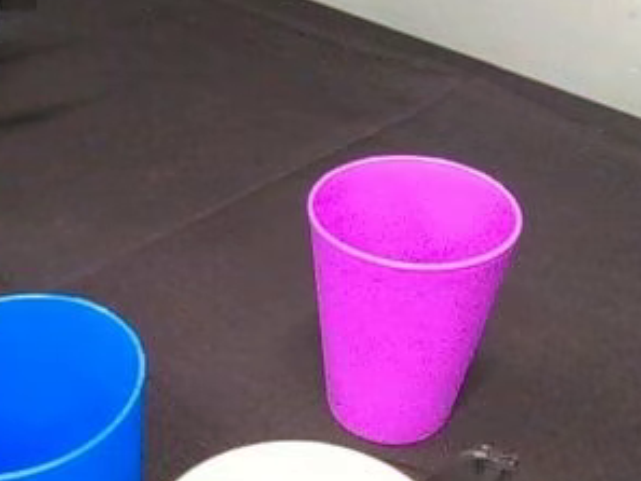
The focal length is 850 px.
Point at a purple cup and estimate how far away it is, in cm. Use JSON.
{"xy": [413, 234], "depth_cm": 29.7}
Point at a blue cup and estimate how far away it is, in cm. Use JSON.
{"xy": [7, 410], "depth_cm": 24.1}
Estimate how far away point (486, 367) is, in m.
0.323
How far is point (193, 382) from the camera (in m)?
0.319
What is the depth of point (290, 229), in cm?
39.7
